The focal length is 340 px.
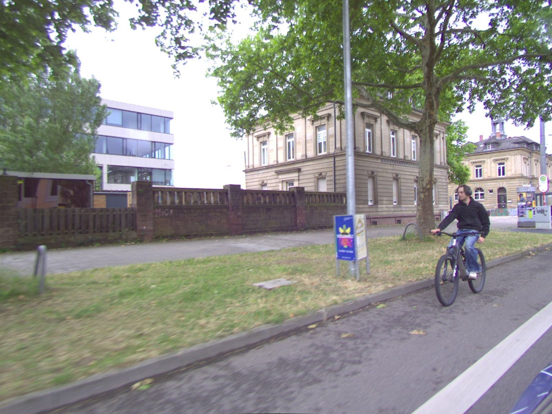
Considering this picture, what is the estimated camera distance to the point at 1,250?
11.6 m

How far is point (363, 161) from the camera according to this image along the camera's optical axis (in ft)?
82.6

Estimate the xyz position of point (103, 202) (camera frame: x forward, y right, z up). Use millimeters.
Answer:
(22716, -11429, 294)

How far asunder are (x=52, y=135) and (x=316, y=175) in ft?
59.4

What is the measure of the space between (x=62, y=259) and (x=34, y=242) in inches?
128

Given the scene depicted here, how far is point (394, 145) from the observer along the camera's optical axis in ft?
94.6

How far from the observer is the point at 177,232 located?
15.8 metres

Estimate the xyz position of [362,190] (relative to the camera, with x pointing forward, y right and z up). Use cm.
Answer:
(2502, 636, 118)

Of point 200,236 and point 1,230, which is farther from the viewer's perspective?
point 200,236

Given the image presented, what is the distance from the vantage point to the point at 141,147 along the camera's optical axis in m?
53.7

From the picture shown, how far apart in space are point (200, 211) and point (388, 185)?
16.5 m

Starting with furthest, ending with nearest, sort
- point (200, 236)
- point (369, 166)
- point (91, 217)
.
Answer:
1. point (369, 166)
2. point (200, 236)
3. point (91, 217)

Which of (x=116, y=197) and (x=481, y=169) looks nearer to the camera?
(x=116, y=197)

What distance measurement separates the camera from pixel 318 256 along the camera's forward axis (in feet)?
32.0

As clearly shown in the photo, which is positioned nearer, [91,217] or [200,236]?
[91,217]

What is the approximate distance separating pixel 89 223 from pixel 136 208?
1.89m

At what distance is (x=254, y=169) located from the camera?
32464mm

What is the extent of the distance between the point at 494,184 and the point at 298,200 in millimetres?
48532

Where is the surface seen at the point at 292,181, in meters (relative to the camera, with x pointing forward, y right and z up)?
(29.17, 1.41, 2.10)

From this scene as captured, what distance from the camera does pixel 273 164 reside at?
30.5 metres

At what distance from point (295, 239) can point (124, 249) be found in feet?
23.0

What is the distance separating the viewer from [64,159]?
22.0 meters

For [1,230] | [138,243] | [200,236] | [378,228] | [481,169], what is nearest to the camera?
[1,230]
